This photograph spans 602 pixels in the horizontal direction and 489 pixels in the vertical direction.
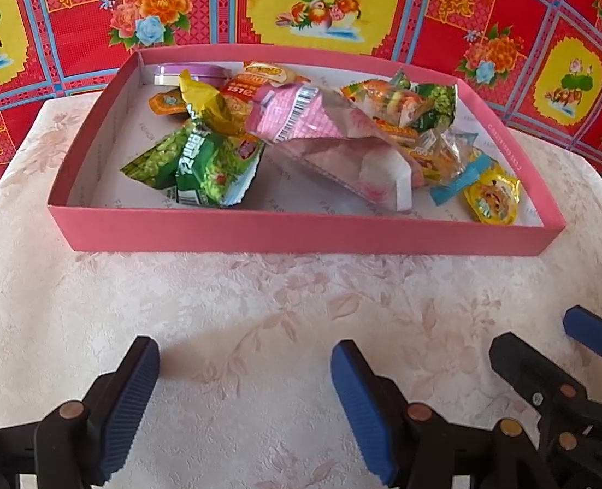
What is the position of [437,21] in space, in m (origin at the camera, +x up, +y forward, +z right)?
(0.183, 0.218, 0.123)

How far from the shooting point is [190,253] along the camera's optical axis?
0.472 ft

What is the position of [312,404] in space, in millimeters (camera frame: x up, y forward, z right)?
(-60, 116, 6)

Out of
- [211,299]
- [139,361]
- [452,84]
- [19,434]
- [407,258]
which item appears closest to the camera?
[19,434]

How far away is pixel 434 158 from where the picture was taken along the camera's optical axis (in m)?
0.185

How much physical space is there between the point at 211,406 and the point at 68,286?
0.276 feet

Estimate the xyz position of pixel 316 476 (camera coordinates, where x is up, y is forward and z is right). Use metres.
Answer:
(-0.082, 0.099, 0.009)

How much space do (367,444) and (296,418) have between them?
0.130 ft

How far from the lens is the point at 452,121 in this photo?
21.7cm

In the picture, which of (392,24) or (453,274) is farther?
(392,24)

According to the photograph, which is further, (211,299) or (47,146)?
(47,146)

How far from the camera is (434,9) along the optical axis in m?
0.208

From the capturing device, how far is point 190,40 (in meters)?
0.213

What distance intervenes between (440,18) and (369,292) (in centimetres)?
23.7

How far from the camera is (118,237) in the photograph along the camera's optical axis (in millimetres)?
127

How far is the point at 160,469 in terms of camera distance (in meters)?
0.090

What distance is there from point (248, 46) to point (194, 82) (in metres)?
0.088

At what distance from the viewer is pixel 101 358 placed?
108 mm

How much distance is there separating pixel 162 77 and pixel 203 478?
8.52 inches

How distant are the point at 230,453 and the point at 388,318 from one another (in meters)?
0.086

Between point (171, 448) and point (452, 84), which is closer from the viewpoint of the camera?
point (171, 448)

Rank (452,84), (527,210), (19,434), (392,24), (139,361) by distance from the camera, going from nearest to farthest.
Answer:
(19,434) → (139,361) → (527,210) → (392,24) → (452,84)

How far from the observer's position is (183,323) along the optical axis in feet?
0.410
